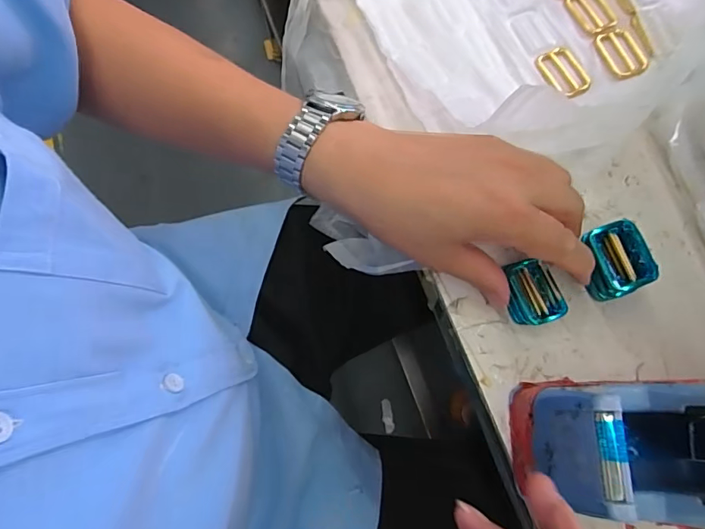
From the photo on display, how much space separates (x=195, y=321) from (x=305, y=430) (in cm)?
17.3

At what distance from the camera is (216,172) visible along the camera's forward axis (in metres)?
0.51

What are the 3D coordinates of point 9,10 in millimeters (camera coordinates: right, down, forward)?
(-184, -136, 249)

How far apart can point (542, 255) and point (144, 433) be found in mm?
234

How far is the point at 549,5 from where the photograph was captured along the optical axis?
398 mm

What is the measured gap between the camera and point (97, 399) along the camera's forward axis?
203mm

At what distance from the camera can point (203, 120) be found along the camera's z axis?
30.9 centimetres

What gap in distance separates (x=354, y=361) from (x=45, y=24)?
899mm

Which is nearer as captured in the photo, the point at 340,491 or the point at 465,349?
the point at 465,349

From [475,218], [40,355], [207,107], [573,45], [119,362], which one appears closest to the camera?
[40,355]

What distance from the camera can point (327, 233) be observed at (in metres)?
0.47

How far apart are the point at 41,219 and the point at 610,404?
265mm

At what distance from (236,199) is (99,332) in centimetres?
32.7

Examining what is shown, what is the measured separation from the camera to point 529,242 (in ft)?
0.86

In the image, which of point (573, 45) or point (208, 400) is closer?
point (208, 400)

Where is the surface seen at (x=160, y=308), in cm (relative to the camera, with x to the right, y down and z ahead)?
(-10.7, 2.5, 25.8)

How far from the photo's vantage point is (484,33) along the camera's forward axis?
0.39 metres

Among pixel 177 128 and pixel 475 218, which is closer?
pixel 475 218

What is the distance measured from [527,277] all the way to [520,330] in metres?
0.04

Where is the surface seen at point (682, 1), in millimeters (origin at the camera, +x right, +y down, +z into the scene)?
(292, -232, 410)

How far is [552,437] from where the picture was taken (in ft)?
0.85

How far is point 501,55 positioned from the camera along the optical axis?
1.249ft

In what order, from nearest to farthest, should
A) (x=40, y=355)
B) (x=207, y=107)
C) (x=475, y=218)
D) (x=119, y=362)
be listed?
(x=40, y=355) < (x=119, y=362) < (x=475, y=218) < (x=207, y=107)
